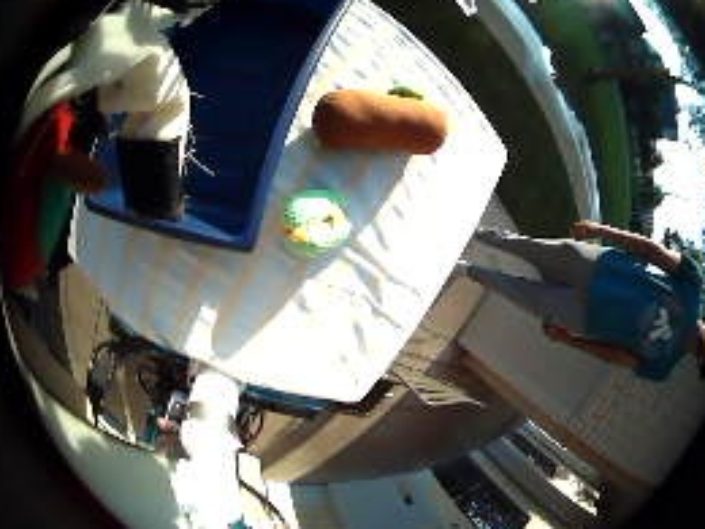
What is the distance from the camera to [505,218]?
1.439m

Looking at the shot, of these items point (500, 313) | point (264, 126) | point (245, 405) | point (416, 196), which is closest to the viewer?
point (264, 126)

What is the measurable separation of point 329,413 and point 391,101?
1923 mm

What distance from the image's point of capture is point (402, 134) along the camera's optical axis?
22.6 centimetres

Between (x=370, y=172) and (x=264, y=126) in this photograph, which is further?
(x=370, y=172)

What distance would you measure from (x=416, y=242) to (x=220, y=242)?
30.7cm

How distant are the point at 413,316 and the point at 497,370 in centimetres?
145.7

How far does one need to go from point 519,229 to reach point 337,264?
204.3 centimetres

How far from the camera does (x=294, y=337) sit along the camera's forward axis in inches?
13.60

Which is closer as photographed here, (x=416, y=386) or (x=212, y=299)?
(x=212, y=299)

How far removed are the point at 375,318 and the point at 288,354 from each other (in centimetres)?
17.2

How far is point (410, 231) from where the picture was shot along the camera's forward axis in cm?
35.2

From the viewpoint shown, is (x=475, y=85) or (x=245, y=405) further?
(x=475, y=85)

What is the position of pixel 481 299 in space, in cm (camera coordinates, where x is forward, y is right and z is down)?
(158.9, 111.6, 33.9)

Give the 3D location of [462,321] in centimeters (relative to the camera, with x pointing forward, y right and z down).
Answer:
(158.5, 92.1, 50.9)

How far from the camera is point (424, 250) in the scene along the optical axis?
37.4cm

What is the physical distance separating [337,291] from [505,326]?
64.76 inches

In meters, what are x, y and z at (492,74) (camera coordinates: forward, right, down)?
(0.994, 1.163, -1.561)

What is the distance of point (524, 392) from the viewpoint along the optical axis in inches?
38.58

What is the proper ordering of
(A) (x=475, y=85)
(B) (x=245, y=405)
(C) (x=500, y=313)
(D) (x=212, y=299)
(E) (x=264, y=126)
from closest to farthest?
1. (E) (x=264, y=126)
2. (D) (x=212, y=299)
3. (B) (x=245, y=405)
4. (A) (x=475, y=85)
5. (C) (x=500, y=313)

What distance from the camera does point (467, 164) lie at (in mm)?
350

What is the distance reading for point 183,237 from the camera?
0.545 feet

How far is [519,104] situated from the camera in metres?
1.146
